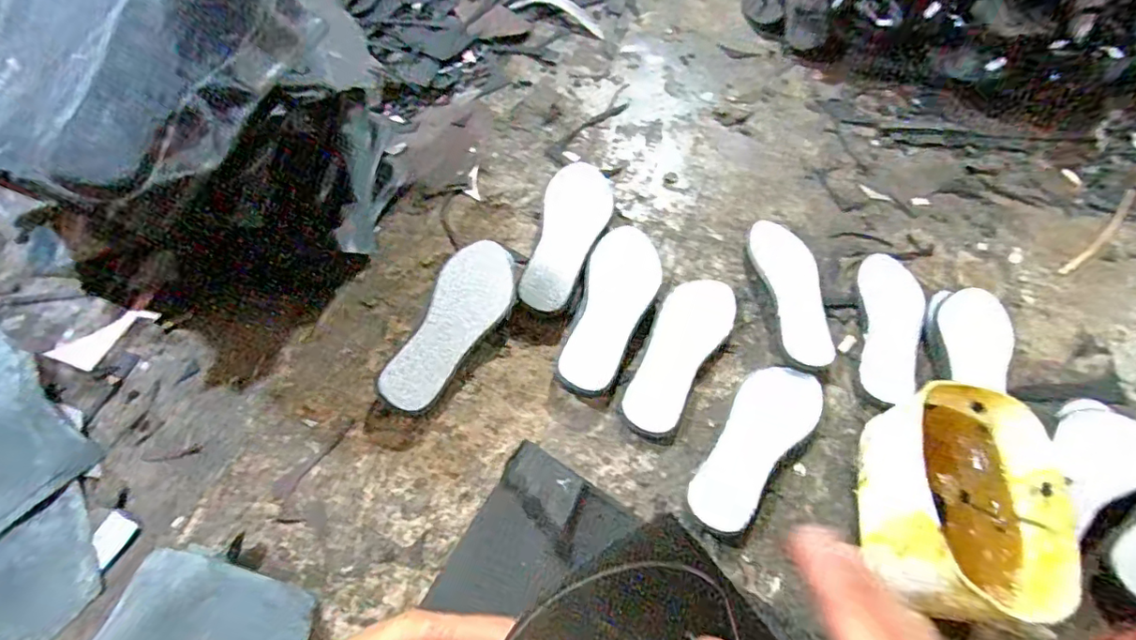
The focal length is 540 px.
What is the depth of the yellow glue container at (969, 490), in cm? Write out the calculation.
Edges: (969, 384), (969, 622)
Actual span ≈ 23.2 cm
Span in the image = 622 − 384 = 238 px
Depth = focal length × actual span / span in the image = 540 × 23.2 / 238 = 52.6 cm
